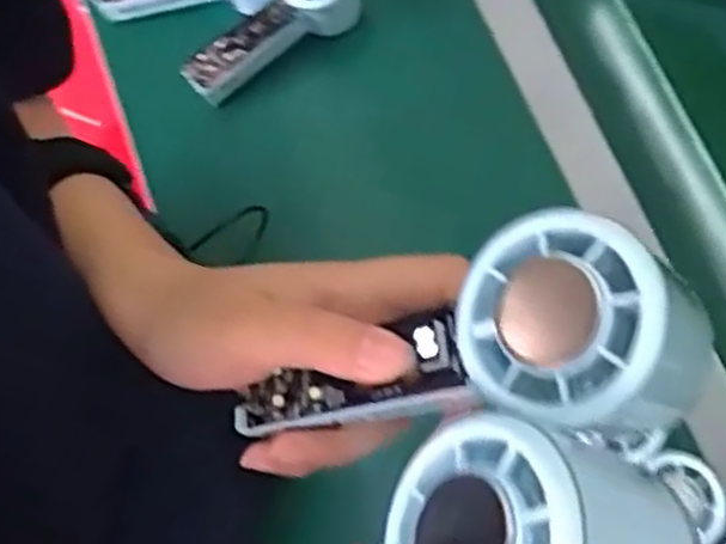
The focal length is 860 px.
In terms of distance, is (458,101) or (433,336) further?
(458,101)

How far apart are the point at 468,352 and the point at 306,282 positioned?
2.82 inches

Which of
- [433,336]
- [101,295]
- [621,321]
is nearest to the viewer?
[621,321]

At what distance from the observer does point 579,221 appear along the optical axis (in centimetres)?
22.9

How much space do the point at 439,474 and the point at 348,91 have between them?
539 mm

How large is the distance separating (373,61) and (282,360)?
476mm

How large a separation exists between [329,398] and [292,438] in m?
0.02

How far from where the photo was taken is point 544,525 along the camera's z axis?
19.0 centimetres

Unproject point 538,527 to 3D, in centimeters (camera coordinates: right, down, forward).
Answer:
(3.8, 5.6, 19.0)

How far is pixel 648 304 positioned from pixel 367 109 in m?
0.52

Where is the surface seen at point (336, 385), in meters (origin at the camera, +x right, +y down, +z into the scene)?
(-0.008, 0.036, 0.282)

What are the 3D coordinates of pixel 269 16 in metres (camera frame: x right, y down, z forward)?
(-0.070, -0.192, 0.639)

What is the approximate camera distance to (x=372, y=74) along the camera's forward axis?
2.322 ft

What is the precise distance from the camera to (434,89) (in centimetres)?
69.4

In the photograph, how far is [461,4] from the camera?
0.67 m

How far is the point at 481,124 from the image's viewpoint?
68.9 centimetres

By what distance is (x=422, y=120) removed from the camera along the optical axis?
70.4 cm

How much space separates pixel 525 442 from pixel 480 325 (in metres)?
0.05

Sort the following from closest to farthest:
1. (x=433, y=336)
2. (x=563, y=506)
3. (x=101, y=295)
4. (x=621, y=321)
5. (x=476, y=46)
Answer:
1. (x=563, y=506)
2. (x=621, y=321)
3. (x=433, y=336)
4. (x=101, y=295)
5. (x=476, y=46)

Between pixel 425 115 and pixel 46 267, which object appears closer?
pixel 46 267

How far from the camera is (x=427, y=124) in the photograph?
704mm

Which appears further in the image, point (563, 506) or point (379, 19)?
point (379, 19)

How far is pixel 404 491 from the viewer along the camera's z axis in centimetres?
22.3
